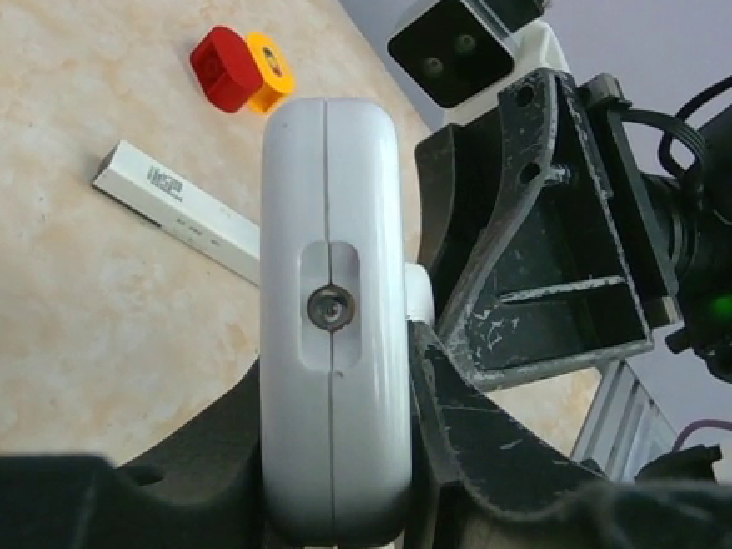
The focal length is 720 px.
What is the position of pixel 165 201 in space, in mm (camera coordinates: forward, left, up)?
(457, 128, 47)

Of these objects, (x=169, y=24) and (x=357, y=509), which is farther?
(x=169, y=24)

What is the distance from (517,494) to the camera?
69 millimetres

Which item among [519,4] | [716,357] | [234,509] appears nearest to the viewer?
[234,509]

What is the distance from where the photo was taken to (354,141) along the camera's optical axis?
0.091m

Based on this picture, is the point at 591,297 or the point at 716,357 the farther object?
the point at 716,357

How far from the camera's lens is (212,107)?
572mm

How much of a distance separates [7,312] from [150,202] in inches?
4.60

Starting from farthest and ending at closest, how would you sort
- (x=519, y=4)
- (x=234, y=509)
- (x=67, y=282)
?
(x=67, y=282) > (x=519, y=4) > (x=234, y=509)

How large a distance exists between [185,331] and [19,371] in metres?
0.108

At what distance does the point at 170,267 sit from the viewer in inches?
18.38

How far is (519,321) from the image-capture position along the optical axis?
21.5 cm

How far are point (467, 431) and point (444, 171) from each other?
0.187 meters

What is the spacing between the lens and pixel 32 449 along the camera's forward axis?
1.158 ft

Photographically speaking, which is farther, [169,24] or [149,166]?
[169,24]

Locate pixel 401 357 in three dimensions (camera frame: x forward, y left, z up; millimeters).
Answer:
(88, -4, -10)

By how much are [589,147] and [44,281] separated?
302 millimetres

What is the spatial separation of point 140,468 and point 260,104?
0.556 metres

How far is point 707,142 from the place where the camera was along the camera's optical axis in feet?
0.944

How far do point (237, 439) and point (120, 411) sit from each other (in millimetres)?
333

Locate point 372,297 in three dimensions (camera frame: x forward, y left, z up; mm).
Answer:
(87, -1, -3)

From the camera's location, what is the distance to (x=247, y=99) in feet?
1.890

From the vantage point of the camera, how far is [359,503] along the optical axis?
0.084 meters
